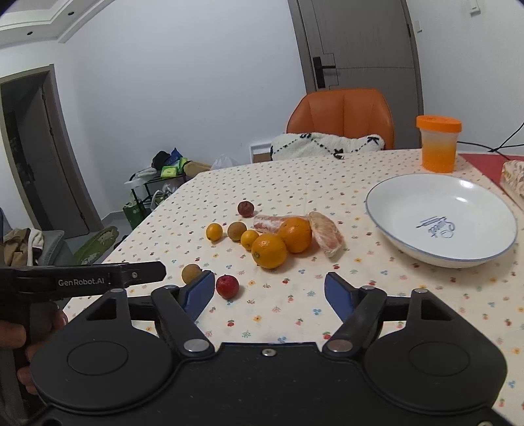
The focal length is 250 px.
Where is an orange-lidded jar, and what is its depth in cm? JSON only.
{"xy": [439, 132], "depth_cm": 35.9}
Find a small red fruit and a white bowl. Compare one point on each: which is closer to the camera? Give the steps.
Small red fruit: pixel (228, 287), depth ≈ 23.4 cm
White bowl: pixel (446, 221), depth ≈ 26.0 cm
Depths: 23.4 < 26.0
Answer: small red fruit
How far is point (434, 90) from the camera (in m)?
1.17
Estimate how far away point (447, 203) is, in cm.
28.4
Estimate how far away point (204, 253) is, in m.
0.32
